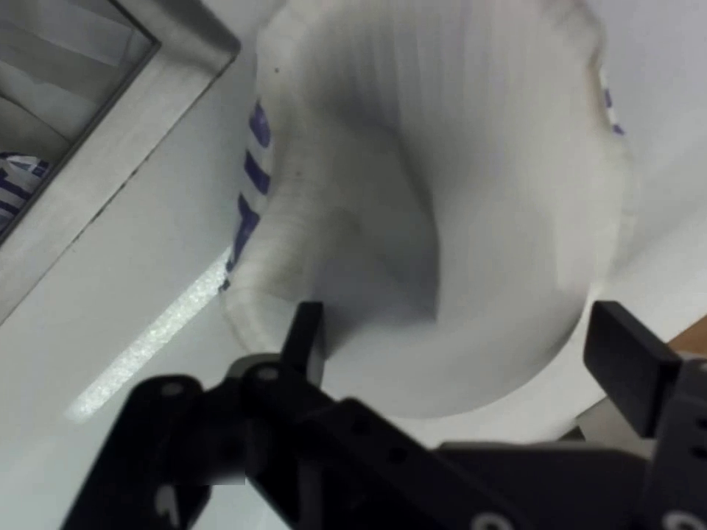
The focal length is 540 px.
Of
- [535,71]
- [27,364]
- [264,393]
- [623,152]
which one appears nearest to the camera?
[264,393]

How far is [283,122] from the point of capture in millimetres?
152

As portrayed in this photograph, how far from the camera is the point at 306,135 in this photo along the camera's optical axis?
0.151 meters

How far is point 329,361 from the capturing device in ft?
0.524

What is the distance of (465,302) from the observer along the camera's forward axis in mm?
149

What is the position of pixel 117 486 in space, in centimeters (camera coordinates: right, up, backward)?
(-3.7, -3.5, -8.4)

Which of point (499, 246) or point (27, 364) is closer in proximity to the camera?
point (499, 246)

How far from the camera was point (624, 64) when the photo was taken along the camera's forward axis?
0.162m

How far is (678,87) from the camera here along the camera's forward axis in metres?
0.165

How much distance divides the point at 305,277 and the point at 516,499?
8.8 centimetres

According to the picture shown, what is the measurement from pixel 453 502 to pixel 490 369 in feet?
0.298

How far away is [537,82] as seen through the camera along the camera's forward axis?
0.135 meters

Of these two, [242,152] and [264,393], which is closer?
[264,393]

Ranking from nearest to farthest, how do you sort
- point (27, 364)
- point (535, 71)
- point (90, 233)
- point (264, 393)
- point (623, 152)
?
point (264, 393) → point (535, 71) → point (623, 152) → point (90, 233) → point (27, 364)

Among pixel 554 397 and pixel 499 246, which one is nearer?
pixel 499 246

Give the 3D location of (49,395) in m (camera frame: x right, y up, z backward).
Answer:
(-0.123, -0.053, -0.218)

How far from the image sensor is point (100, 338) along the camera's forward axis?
207 mm

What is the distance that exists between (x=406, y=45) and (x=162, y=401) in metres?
0.098

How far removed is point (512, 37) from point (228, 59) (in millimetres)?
82

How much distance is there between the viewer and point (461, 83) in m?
0.133

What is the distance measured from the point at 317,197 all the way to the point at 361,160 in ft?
0.055

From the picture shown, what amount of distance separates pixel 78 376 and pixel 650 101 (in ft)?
0.744

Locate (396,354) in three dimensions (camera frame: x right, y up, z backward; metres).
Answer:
(0.013, -0.026, -0.158)
